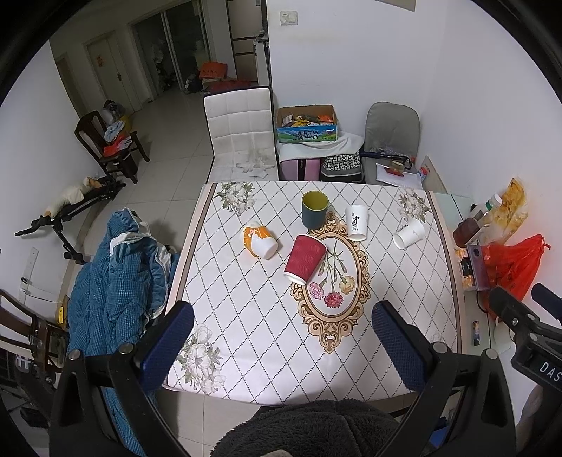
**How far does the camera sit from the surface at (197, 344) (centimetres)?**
The depth is 52.0 centimetres.

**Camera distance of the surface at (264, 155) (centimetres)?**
Depth: 133.0 centimetres.

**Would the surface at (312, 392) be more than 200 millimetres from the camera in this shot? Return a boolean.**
true

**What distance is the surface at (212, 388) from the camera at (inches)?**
Roughly 18.2 inches.

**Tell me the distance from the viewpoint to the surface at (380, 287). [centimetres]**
56.3 centimetres or so.

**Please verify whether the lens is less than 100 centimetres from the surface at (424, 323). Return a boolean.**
true

